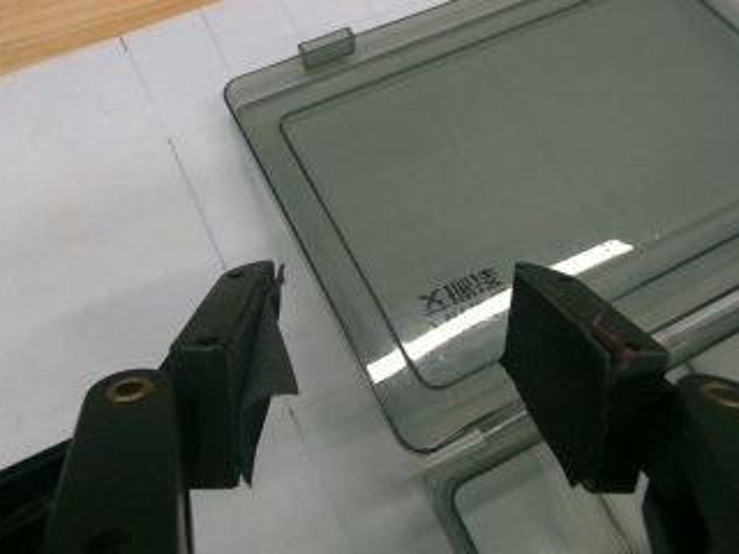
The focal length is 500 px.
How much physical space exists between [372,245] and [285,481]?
79 millimetres

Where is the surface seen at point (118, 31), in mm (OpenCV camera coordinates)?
(-100, -98, 193)

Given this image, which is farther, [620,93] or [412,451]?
[620,93]

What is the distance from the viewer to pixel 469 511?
0.148 metres

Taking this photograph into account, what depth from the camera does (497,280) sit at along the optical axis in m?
0.170

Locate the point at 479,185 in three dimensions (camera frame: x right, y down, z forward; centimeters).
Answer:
(3.8, -3.2, 18.0)

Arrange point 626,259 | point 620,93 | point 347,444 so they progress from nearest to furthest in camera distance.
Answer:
point 347,444 < point 626,259 < point 620,93

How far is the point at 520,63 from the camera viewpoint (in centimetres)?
19.7

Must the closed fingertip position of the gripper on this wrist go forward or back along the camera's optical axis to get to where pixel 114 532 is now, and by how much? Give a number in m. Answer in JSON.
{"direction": "back", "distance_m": 0.069}

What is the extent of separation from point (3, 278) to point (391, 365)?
12.7cm

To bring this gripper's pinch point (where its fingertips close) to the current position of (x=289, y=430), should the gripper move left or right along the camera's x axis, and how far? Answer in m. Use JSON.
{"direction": "left", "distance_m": 0.028}

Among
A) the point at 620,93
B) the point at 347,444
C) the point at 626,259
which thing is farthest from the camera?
the point at 620,93

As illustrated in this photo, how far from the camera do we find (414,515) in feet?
0.482

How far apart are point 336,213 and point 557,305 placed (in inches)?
3.95

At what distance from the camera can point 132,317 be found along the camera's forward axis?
0.509ft

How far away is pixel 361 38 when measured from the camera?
0.193 metres

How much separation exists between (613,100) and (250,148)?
0.138 m

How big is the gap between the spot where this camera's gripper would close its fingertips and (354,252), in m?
0.057

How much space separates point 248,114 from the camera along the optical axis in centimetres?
17.9

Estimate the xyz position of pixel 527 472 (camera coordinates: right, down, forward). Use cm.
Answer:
(4.7, 5.9, 15.3)

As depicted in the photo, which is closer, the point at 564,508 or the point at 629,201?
the point at 564,508

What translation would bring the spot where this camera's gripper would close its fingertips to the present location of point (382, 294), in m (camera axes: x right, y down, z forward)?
(0.000, -0.002, 0.051)

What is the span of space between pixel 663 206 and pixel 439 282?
0.088 m

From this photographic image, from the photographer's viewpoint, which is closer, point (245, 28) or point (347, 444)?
point (347, 444)

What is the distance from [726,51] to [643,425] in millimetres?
204

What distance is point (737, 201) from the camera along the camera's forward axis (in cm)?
18.7

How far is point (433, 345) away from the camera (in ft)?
0.530
